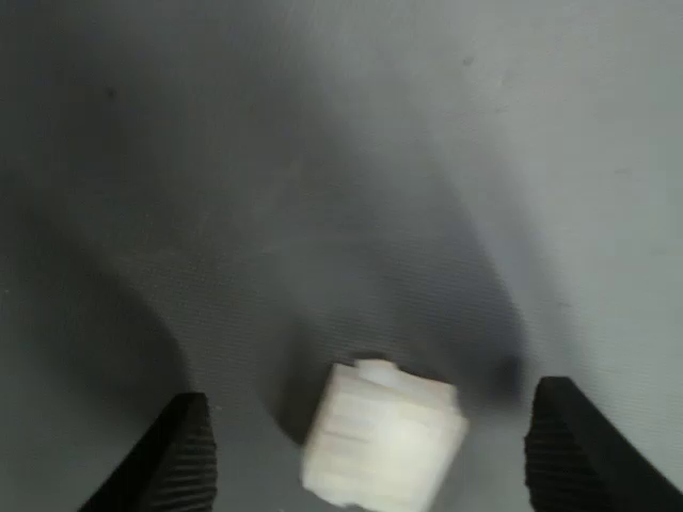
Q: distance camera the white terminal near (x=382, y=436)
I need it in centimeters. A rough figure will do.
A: 12 cm.
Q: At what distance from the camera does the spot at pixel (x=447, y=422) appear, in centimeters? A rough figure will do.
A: 12 cm.
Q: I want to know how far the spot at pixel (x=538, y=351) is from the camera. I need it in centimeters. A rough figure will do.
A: 12 cm.
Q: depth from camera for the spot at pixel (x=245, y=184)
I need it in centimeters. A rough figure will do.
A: 11 cm.
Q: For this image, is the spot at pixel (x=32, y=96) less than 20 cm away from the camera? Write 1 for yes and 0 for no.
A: 1
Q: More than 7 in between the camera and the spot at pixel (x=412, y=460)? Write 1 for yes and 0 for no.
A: 0
